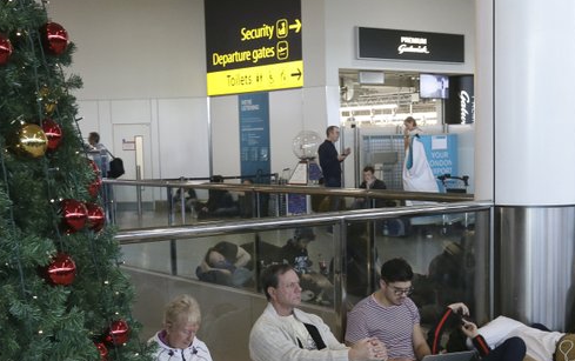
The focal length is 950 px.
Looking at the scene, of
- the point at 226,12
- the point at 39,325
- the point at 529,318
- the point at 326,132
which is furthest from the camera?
the point at 226,12

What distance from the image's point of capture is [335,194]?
891cm

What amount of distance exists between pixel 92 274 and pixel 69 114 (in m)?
0.49

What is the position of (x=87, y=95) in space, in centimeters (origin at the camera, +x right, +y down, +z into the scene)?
(-396, -167, 1903)

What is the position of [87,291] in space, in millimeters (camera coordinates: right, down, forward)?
(-589, 326, 2790)

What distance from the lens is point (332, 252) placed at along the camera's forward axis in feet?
20.2

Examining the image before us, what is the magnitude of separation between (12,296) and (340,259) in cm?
389

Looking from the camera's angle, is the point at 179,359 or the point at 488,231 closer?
the point at 179,359

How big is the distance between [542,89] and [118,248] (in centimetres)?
447

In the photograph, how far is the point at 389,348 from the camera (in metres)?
5.82

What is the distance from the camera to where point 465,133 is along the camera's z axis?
1607cm

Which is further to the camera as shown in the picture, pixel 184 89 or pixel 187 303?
pixel 184 89

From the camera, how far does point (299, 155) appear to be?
15525mm

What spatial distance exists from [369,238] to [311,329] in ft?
3.95

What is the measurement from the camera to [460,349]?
240 inches

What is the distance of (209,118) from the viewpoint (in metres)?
19.1

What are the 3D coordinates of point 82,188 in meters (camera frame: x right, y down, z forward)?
(-0.62, 0.03, 2.89)

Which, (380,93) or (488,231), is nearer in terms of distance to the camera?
(488,231)

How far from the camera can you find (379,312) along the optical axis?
583 cm

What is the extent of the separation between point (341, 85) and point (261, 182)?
2.33 metres

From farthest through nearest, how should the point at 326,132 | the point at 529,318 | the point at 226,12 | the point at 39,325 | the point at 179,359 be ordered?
1. the point at 226,12
2. the point at 326,132
3. the point at 529,318
4. the point at 179,359
5. the point at 39,325

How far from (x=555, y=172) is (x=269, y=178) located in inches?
412

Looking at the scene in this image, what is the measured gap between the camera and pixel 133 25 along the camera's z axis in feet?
62.4
